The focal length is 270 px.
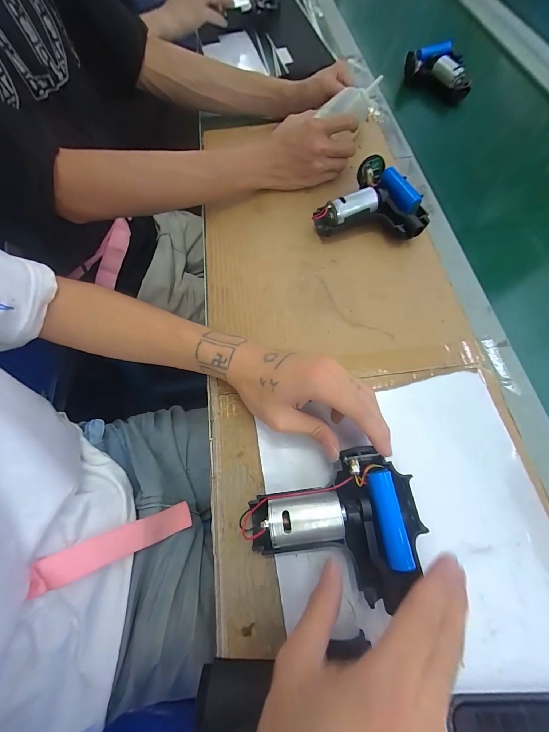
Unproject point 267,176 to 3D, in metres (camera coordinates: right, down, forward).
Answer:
(-0.011, -0.266, 0.386)

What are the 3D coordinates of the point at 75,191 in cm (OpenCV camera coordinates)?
(-21.5, -18.9, 29.6)

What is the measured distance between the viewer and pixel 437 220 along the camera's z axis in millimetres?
390

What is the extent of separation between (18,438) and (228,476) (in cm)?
19.1

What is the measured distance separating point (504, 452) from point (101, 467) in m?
0.438

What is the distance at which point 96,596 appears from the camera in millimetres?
292

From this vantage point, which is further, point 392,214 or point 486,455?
point 392,214

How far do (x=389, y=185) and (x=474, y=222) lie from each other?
45.6 centimetres

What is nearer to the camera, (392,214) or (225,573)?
(225,573)

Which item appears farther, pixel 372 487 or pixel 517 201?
pixel 517 201

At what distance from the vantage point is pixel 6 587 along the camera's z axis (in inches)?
9.31

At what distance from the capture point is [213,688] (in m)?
0.197

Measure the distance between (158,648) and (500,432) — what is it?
0.424 meters

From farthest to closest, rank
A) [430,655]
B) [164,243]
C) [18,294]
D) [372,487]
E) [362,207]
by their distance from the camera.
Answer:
[164,243]
[362,207]
[18,294]
[372,487]
[430,655]

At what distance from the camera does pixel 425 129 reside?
22.35 inches

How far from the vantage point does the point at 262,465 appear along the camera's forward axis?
265 mm

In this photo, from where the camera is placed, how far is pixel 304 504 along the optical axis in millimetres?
224

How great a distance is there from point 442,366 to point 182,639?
0.423m

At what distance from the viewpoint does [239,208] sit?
15.90 inches

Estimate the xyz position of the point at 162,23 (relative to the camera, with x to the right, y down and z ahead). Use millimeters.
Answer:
(-230, -700, 561)

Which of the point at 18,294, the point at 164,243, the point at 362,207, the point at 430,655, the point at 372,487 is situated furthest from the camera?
the point at 164,243

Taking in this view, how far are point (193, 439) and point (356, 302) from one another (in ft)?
1.028

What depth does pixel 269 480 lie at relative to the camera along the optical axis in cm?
25.8
